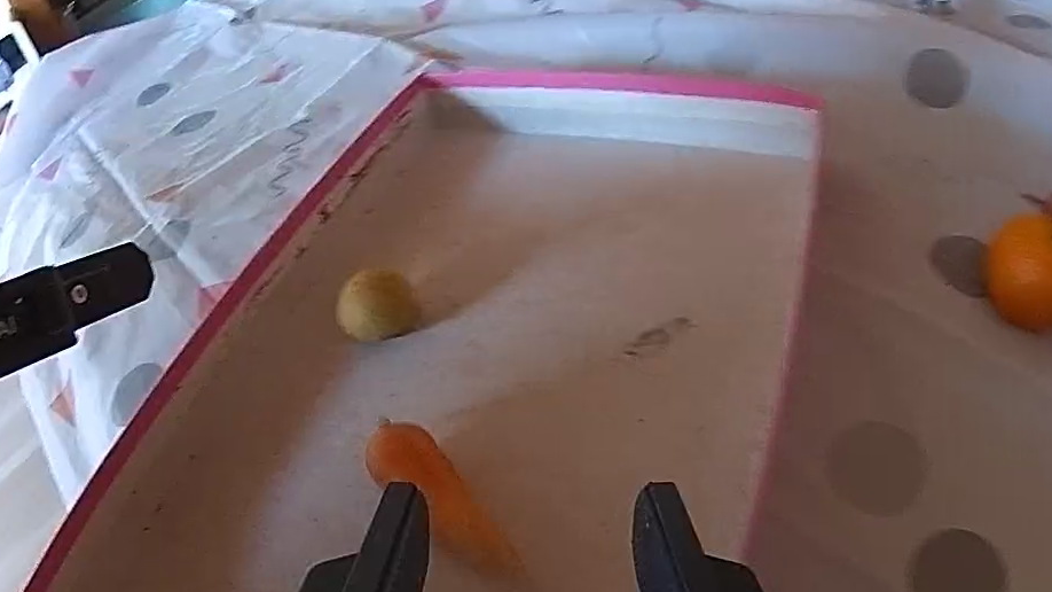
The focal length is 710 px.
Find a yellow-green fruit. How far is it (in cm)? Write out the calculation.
Location: (375, 306)
Edges: (335, 315), (414, 294)
Span in the image = √((414 - 335)² + (315 - 294)²) = 82 px
Physical span ≈ 2.9 cm
Distance = focal length · physical span / span in the image = 710 · 2.9 / 82 = 25.1 cm
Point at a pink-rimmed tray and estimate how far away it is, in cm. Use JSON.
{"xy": [598, 244], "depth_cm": 26.1}
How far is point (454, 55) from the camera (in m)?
0.395
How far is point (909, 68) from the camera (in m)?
0.288
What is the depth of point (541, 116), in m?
0.315
